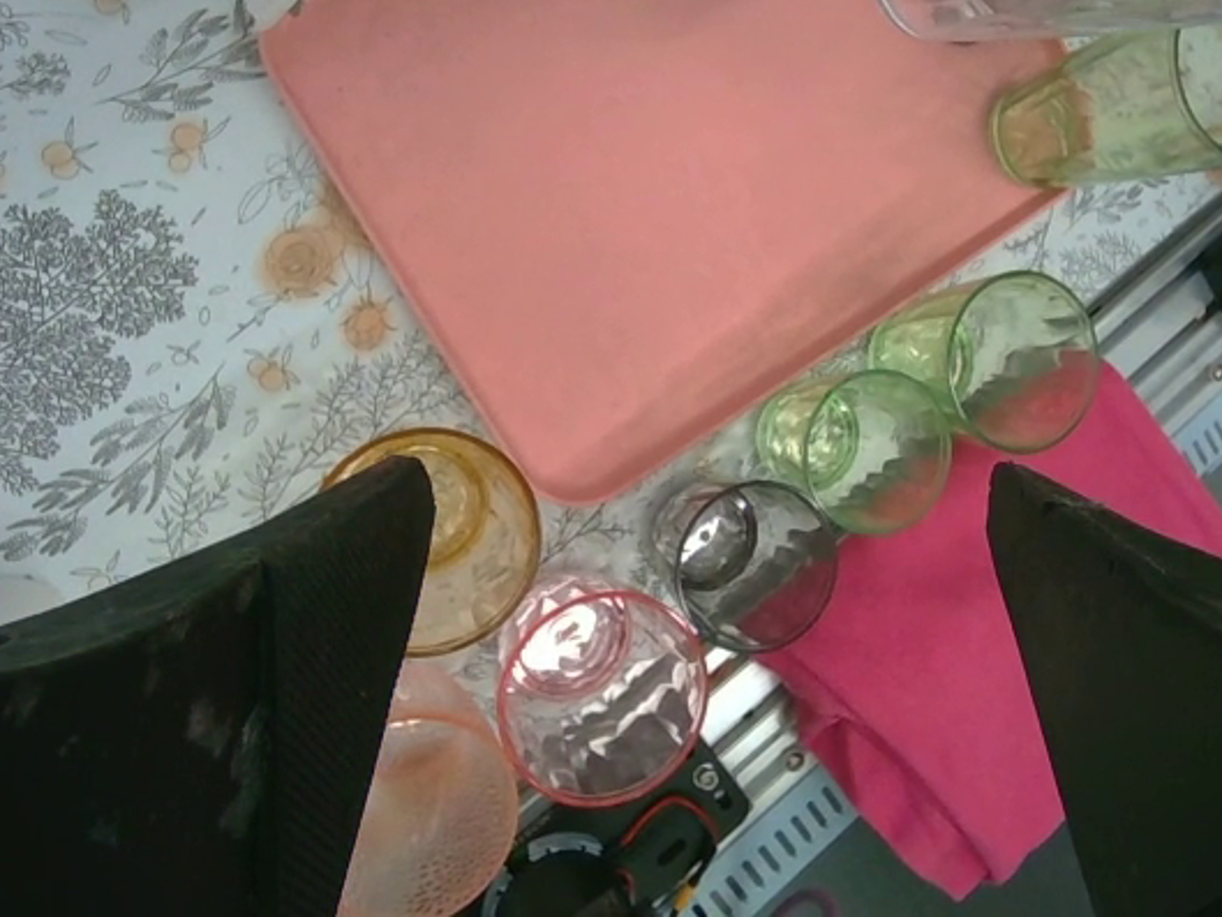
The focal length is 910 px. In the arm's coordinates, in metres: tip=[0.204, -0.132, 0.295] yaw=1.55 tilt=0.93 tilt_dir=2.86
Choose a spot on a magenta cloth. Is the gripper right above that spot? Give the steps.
Magenta cloth: pixel (904, 680)
Where the gripper would land: (516, 414)
Offset right in the picture: about 0.179 m
Offset up in the picture: about -0.129 m
Picture right, in the arm's axes = (cos(yaw), sin(yaw)) = (cos(1.55), sin(1.55)) = (0.021, 1.000)
Picture up, in the arm's axes = (-sin(yaw), cos(yaw)) = (-1.000, 0.021)
Move = offset right * picture right + offset up * picture up = 0.179 * (0.021, 1.000) + (-0.129) * (-1.000, 0.021) = (0.133, 0.176) m
New position = tip + move = (0.204, -0.132) + (0.133, 0.176) = (0.337, 0.044) m
Distance to move = sqrt(0.133^2 + 0.176^2) = 0.221 m
Lined up (within 0.02 m)? 0.221 >= 0.02, so no
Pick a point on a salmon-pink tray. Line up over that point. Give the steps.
Salmon-pink tray: pixel (647, 167)
Where the gripper would land: (516, 414)
Offset right in the picture: about 0.063 m
Offset up in the picture: about 0.119 m
Picture right, in the arm's axes = (cos(yaw), sin(yaw)) = (cos(1.55), sin(1.55)) = (0.021, 1.000)
Picture up, in the arm's axes = (-sin(yaw), cos(yaw)) = (-1.000, 0.021)
Move = offset right * picture right + offset up * picture up = 0.063 * (0.021, 1.000) + 0.119 * (-1.000, 0.021) = (-0.118, 0.065) m
New position = tip + move = (0.204, -0.132) + (-0.118, 0.065) = (0.086, -0.067) m
Distance to move = sqrt((-0.118)^2 + 0.065^2) = 0.135 m
Already lined up (within 0.02 m)? 0.135 >= 0.02, so no
